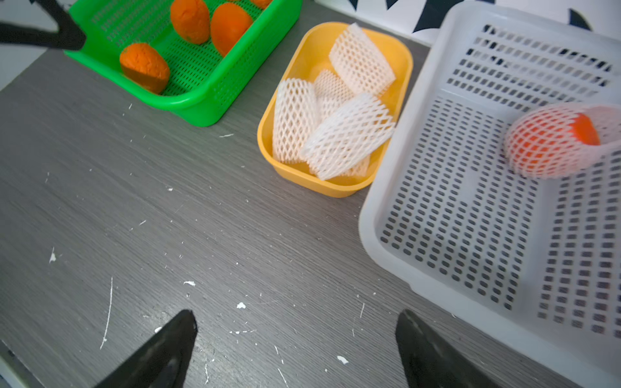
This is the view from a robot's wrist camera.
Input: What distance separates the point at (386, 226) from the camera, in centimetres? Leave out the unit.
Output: 29.8
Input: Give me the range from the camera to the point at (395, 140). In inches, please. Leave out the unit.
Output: 8.8
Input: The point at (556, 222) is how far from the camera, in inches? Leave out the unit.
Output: 11.0
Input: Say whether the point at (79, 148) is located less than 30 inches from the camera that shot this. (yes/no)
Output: yes
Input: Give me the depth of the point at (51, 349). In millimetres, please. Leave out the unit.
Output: 275
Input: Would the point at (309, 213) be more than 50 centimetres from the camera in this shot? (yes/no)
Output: no
